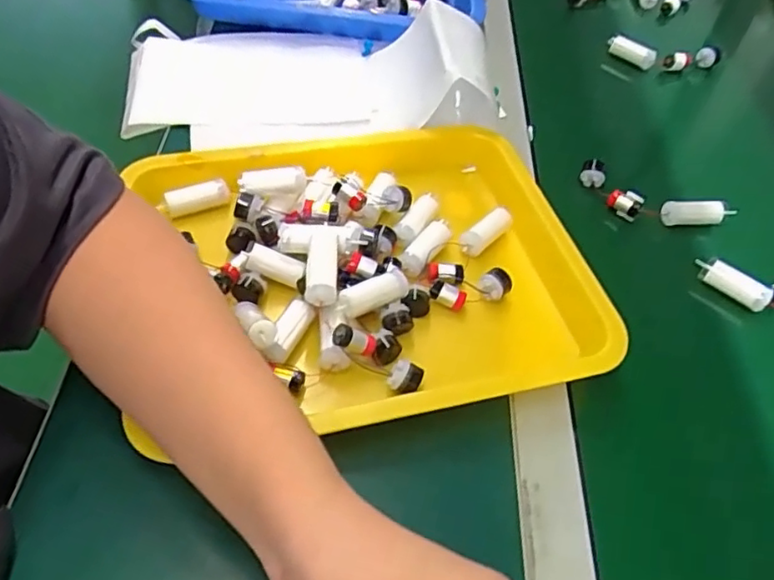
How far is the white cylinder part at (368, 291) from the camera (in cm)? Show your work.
Opposite edges: (338, 308), (407, 279)
True size ≈ 5.2 cm
Size in the image = √((407 - 338)² + (308 - 279)²) = 75 px
Focal length ≈ 630 px
Distance from the camera = focal length × true size / size in the image = 630 × 5.2 / 75 = 43.7 cm
